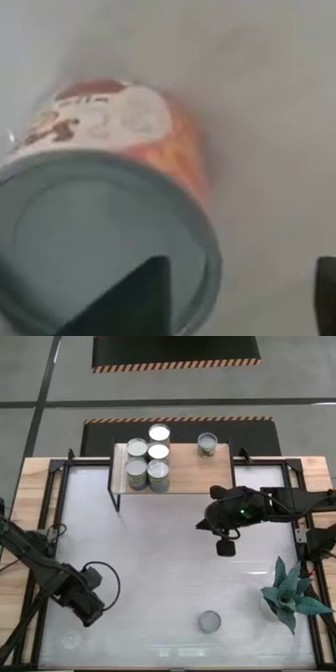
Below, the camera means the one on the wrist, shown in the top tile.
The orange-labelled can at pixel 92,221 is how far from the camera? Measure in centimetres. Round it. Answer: 12 centimetres
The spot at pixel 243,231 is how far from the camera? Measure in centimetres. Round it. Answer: 19 centimetres
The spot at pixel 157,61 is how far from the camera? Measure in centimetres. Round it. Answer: 17 centimetres
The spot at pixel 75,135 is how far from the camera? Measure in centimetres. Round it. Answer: 12 centimetres
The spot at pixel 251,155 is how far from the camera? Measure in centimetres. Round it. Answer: 18 centimetres
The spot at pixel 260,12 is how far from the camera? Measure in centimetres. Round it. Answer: 16 centimetres
